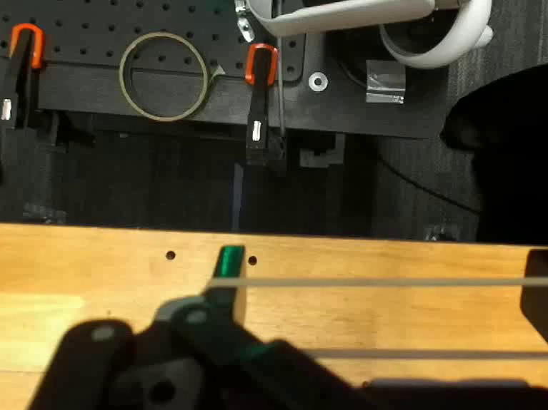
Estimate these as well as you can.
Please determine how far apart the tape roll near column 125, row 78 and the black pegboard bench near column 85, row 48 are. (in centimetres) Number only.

5.7

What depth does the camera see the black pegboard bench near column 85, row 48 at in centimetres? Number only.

57.0

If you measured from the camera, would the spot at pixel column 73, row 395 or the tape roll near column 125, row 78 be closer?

spot at pixel column 73, row 395

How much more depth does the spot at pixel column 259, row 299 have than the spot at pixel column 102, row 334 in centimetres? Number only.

40.6

